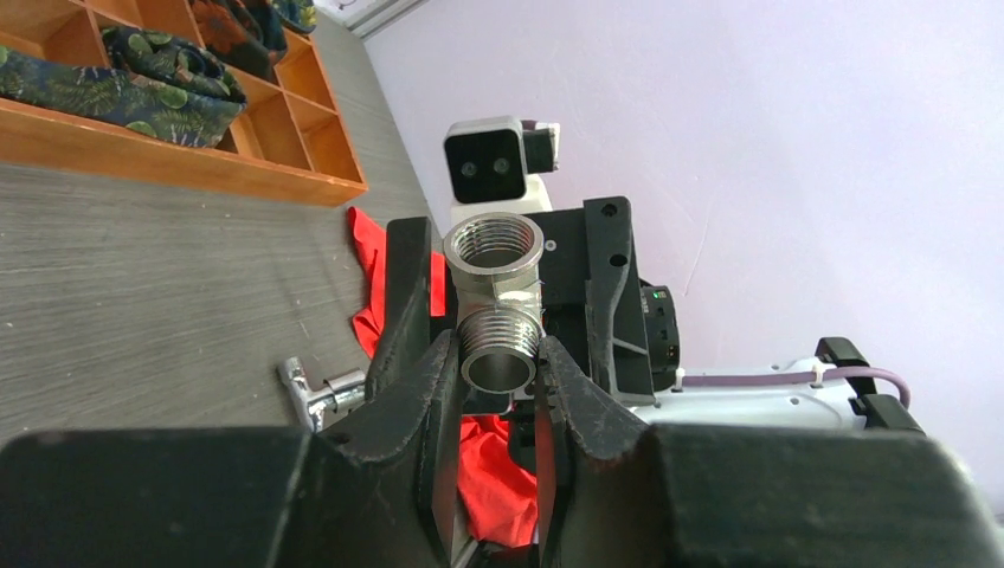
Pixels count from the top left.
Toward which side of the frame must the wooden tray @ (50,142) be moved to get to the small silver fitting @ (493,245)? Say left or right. Right.
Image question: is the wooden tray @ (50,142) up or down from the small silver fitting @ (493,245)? Up.
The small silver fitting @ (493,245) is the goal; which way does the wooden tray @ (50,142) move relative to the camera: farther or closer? Closer.
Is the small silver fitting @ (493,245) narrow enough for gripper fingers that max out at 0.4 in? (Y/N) N.
